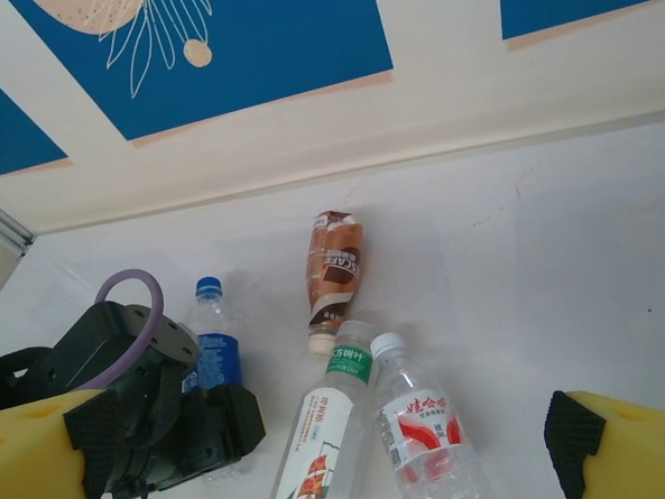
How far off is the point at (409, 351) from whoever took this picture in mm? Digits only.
435
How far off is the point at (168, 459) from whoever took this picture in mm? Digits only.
314
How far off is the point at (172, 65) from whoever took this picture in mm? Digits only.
561
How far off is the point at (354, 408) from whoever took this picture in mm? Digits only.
363
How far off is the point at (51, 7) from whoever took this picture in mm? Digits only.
520
